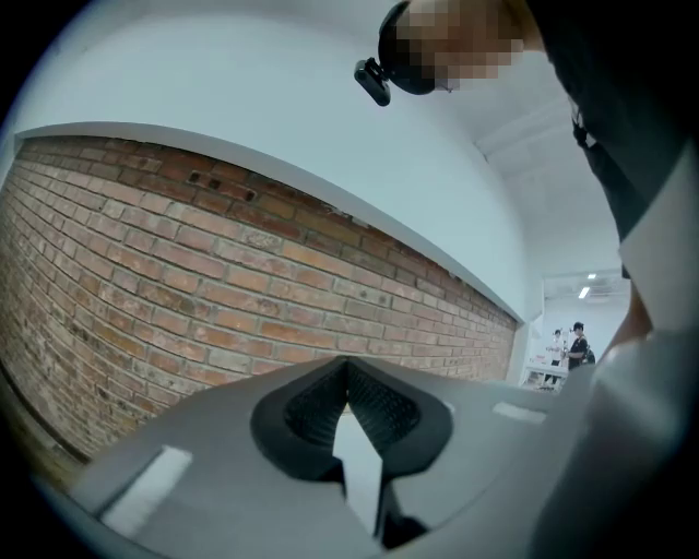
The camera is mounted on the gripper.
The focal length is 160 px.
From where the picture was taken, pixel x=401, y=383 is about 0.07 m away.
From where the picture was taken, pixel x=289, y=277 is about 0.43 m away.
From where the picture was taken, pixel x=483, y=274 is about 0.72 m away.
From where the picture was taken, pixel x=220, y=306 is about 0.35 m away.
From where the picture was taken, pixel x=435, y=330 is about 0.70 m away.
